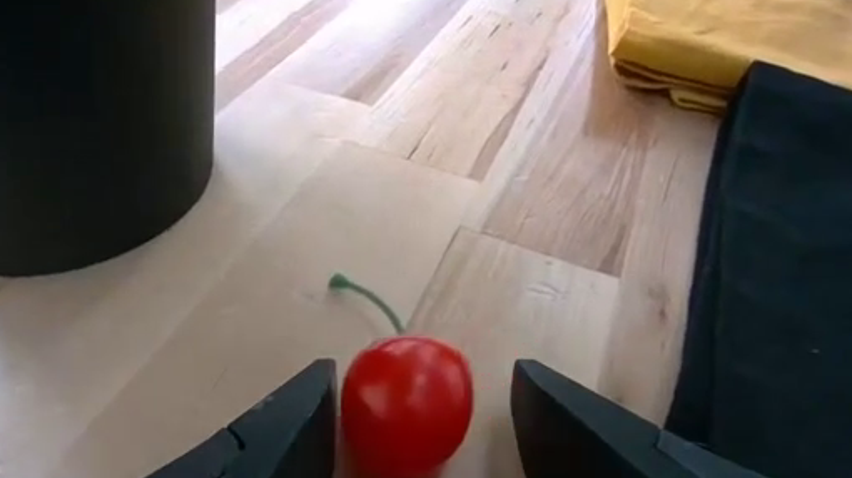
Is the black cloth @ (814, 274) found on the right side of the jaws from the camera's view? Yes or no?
Yes.

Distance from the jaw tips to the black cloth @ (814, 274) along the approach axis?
The black cloth @ (814, 274) is 1.1 in ahead.

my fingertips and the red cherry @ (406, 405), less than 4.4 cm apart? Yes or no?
Yes.

